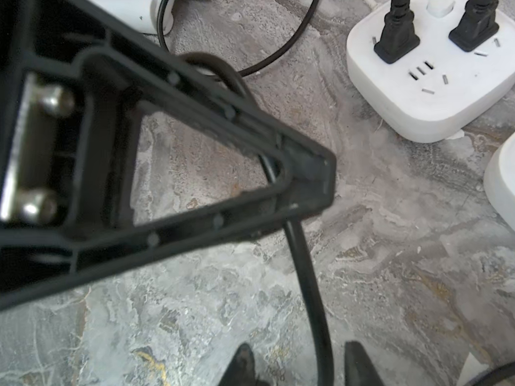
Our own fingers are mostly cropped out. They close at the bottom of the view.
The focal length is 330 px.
The lateral shift required before the jaws line up with the black plug at (477, 27) is 11 centimeters right.
The along-axis distance from the fingertips to the black plug at (477, 27) works out to 16 centimeters.
Measured at the fingertips, my distance to the white power strip at (431, 92) is 17 centimeters.
The up/down offset of the black plug at (477, 27) from the tool axis, in the tool frame, is 7 centimeters up.
